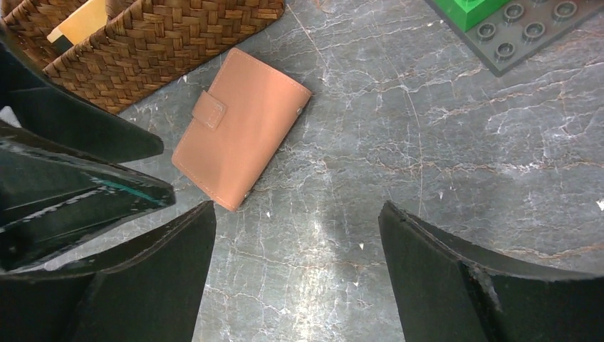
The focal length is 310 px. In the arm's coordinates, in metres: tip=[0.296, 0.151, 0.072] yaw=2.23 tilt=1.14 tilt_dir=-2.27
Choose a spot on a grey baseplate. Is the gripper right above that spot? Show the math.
Grey baseplate: pixel (529, 23)
Going straight down, the gripper lands at: (337, 214)
Offset right in the image ≈ 0.117 m
Offset up in the image ≈ 0.098 m
Image right, in the arm's axes = (cos(yaw), sin(yaw)) = (cos(2.23), sin(2.23)) = (-0.612, 0.790)
Image up, in the arm's axes = (-sin(yaw), cos(yaw)) = (-0.790, -0.612)
Move = offset right × image right + offset up × image up = 0.117 × (-0.612, 0.790) + 0.098 × (-0.790, -0.612) = (-0.149, 0.032) m
Goal = tip + move = (0.296, 0.151) + (-0.149, 0.032) = (0.147, 0.183) m
Length of the move = √((-0.149)² + 0.032²) = 0.152 m
Lined up (within 0.02 m)? 0.152 ≥ 0.02, so no
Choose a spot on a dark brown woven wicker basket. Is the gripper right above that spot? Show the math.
Dark brown woven wicker basket: pixel (167, 35)
Going straight down, the gripper lands at: (337, 214)
Offset right in the image ≈ -0.119 m
Offset up in the image ≈ 0.139 m
Image right, in the arm's axes = (cos(yaw), sin(yaw)) = (cos(2.23), sin(2.23)) = (-0.612, 0.790)
Image up, in the arm's axes = (-sin(yaw), cos(yaw)) = (-0.790, -0.612)
Move = offset right × image right + offset up × image up = -0.119 × (-0.612, 0.790) + 0.139 × (-0.790, -0.612) = (-0.037, -0.179) m
Goal = tip + move = (0.296, 0.151) + (-0.037, -0.179) = (0.259, -0.028) m
Length of the move = √((-0.037)² + (-0.179)²) = 0.183 m
Lined up (within 0.02 m)? 0.183 ≥ 0.02, so no
